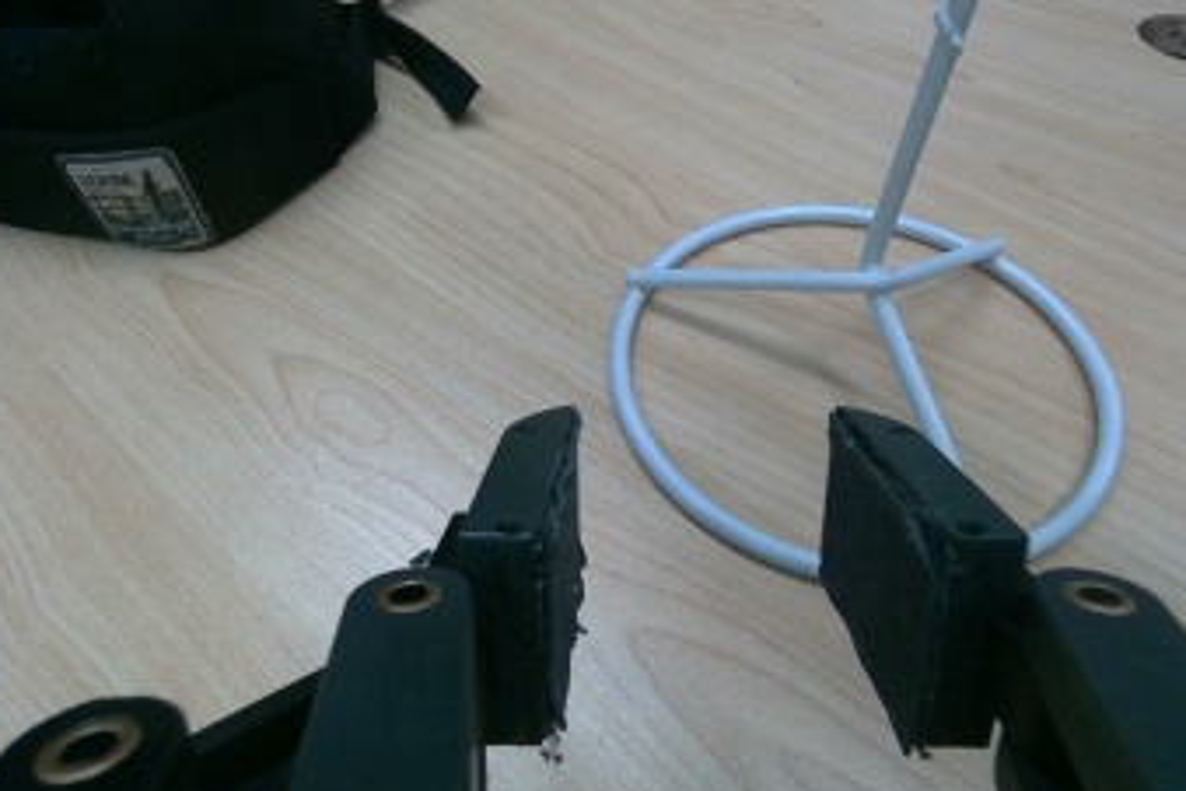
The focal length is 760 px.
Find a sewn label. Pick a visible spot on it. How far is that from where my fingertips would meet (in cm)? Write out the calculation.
Where the fingertips would meet: pixel (699, 463), depth ≈ 11.2 cm
Sewn label: pixel (134, 194), depth ≈ 22.3 cm
Ahead = object depth - fingertip depth = 22.3 - 11.2 = 11.1 cm
Right of the fingertips ≈ -15.8 cm
Down from the fingertips ≈ -7.3 cm
Straight-line distance = sqrt(ahead^2 + right^2 + down^2) = sqrt(11.1^2 + (-15.8)^2 + (-7.3)^2) = 20.6 cm
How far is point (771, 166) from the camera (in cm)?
27.1
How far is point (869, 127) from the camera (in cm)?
28.7
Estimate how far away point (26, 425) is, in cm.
19.5
